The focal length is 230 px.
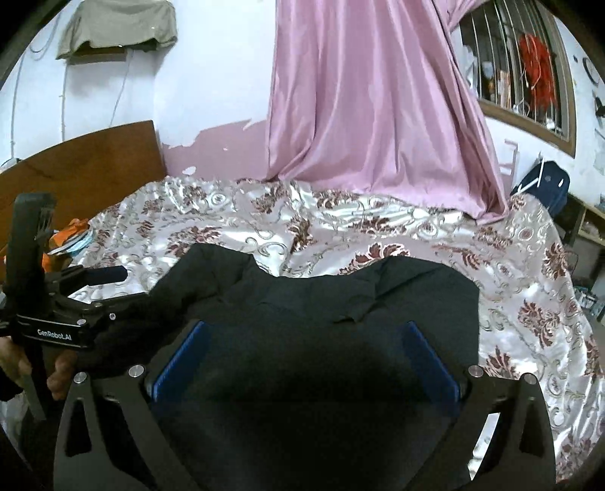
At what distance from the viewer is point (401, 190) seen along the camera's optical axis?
0.919 m

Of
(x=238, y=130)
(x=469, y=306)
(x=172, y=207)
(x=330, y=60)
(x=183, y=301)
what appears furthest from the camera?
(x=238, y=130)

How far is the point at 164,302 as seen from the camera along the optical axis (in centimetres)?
30.8

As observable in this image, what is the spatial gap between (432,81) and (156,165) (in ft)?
5.370

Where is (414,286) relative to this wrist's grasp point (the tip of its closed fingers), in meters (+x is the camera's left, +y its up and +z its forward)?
(-0.146, -0.004, 0.155)

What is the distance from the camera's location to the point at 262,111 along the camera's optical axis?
40.26 inches

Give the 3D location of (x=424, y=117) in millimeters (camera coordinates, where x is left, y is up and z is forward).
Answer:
(-478, 553, 719)

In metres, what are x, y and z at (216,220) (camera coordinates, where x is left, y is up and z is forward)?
(0.240, 0.099, 0.606)

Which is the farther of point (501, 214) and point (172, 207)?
point (172, 207)

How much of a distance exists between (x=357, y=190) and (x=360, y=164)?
5.22 inches

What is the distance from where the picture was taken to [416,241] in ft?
1.470

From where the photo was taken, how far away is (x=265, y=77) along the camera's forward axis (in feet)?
3.023

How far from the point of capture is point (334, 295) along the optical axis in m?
0.316

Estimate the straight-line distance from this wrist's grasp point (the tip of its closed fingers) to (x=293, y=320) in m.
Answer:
0.153

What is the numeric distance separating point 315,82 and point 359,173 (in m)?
0.478

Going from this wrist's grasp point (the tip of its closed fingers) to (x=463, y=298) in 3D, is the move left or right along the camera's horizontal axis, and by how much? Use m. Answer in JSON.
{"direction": "right", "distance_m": 0.204}

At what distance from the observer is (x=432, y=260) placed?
391 millimetres

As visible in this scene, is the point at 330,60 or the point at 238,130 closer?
the point at 330,60

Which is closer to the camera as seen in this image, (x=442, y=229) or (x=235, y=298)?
(x=235, y=298)

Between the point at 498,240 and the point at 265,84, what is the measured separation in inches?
49.42

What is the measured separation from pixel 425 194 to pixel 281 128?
2.240 ft

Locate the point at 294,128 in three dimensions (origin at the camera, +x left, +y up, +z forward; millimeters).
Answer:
(41, 575, 938)

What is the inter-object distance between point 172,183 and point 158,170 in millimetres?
318

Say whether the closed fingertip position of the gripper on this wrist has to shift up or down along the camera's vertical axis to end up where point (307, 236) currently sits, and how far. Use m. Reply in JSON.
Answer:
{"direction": "up", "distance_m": 0.086}

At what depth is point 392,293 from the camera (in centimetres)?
29.0

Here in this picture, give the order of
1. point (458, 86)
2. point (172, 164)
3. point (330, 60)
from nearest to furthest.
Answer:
point (458, 86) → point (330, 60) → point (172, 164)

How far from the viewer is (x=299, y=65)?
0.746 metres
